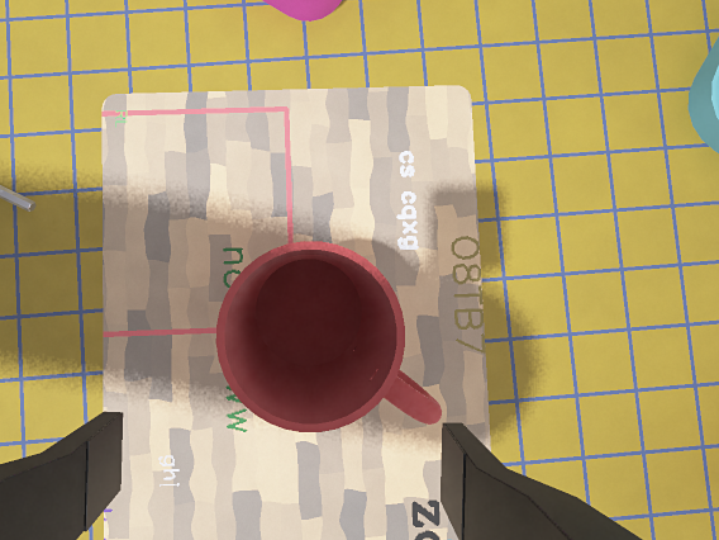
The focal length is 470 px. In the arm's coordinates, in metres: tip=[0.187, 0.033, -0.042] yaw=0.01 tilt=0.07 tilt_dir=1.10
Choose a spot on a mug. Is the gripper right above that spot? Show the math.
Mug: pixel (315, 340)
Going straight down, the gripper lands at: (284, 426)
Gap right in the image ~ 0.013 m
Gap up in the image ~ 0.016 m
Image right, in the arm's axes = (cos(yaw), sin(yaw)) = (cos(0.01), sin(0.01)) = (1.000, 0.010)
Image up, in the arm's axes = (-sin(yaw), cos(yaw)) = (-0.010, 1.000)
Move = gap right * image right + gap up * image up = 0.013 * (1.000, 0.010) + 0.016 * (-0.010, 1.000) = (0.013, 0.016) m
New position = tip + move = (0.187, 0.033) + (0.013, 0.016) = (0.200, 0.049) m
Distance to move = sqrt(0.013**2 + 0.016**2) = 0.021 m
Lined up (within 0.02 m)? 0.021 >= 0.02, so no
